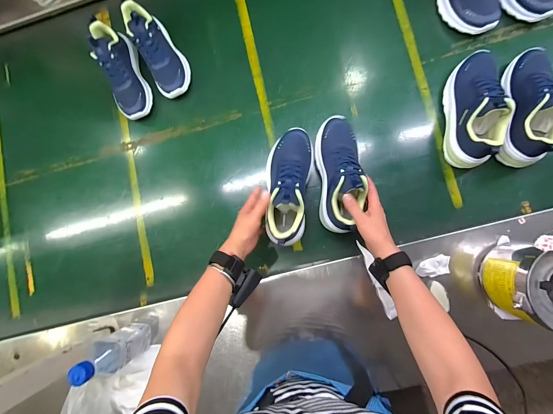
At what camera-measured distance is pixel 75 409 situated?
47.8cm

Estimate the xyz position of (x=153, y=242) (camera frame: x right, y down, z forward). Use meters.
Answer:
(-0.290, 0.084, 0.609)

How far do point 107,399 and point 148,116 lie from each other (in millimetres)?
616

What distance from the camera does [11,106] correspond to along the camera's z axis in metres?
0.67

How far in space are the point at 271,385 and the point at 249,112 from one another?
561 millimetres

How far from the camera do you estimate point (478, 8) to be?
0.52m

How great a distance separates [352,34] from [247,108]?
0.30m

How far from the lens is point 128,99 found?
0.58m

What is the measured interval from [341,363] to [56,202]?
768 mm

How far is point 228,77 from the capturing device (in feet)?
2.00

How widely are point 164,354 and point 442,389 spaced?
33.9cm

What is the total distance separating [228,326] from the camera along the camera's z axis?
535 millimetres

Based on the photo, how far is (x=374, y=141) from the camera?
1.886 feet

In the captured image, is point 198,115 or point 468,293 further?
point 198,115

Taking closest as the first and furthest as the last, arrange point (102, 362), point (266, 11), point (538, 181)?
point (102, 362)
point (538, 181)
point (266, 11)

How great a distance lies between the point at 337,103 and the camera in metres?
0.58

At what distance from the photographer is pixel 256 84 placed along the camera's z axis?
23.72 inches

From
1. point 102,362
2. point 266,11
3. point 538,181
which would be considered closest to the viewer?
point 102,362

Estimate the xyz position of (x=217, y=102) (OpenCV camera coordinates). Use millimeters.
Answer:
(-139, -247, 609)

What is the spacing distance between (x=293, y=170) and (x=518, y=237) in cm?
44.6

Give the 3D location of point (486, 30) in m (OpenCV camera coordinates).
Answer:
(0.430, -0.362, 0.530)

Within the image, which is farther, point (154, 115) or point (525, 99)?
point (154, 115)

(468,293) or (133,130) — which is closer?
(468,293)
